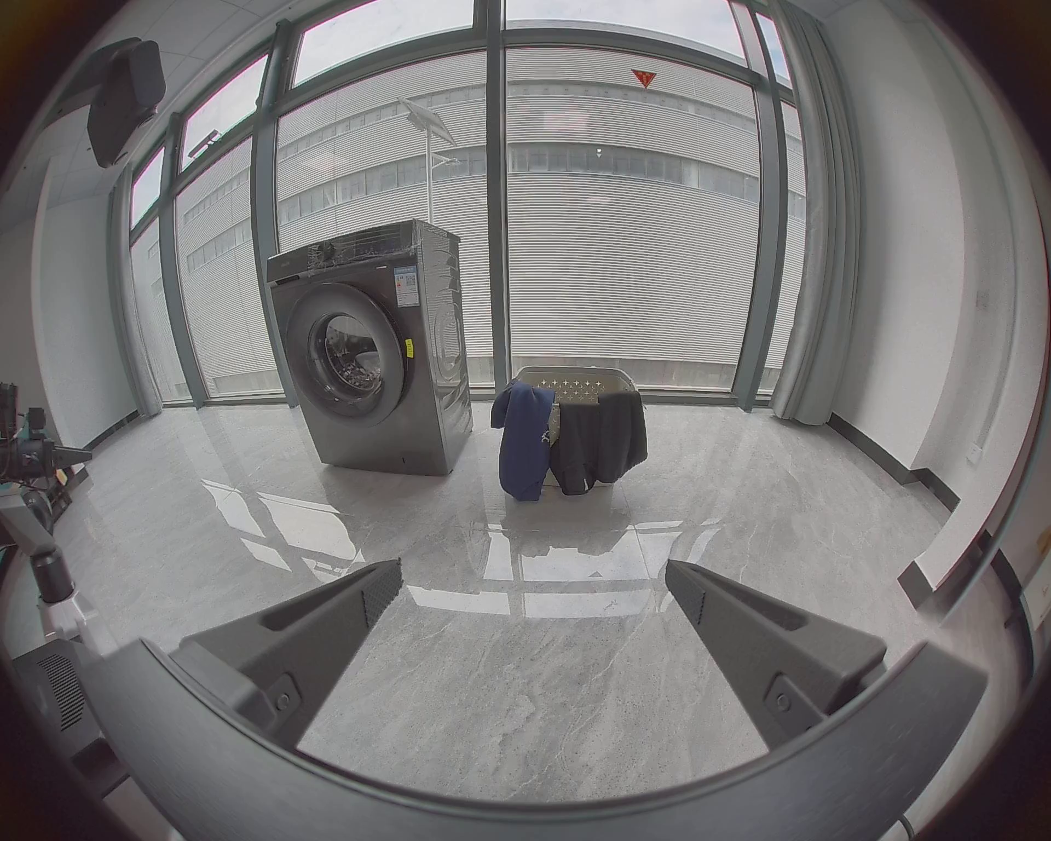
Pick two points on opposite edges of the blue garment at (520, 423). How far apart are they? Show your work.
Actual size ≈ 34.7 cm
Edge pixels: (515, 498), (524, 383)
Apparent size = √((524 - 515)² + (498 - 383)²) = 115 px
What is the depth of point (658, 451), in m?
1.134
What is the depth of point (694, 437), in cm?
122.9
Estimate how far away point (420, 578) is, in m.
0.642
